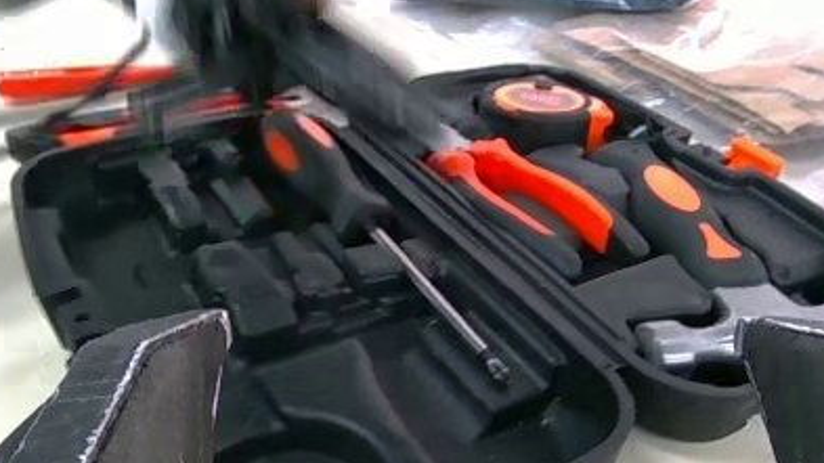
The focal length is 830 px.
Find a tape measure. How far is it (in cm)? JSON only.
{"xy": [539, 114], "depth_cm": 38.3}
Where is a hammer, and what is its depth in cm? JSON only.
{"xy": [680, 223], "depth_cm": 32.7}
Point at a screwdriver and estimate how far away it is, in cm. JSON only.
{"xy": [302, 149], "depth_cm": 33.7}
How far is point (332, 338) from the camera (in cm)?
28.4
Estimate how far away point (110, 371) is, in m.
0.073
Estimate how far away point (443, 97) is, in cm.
40.3
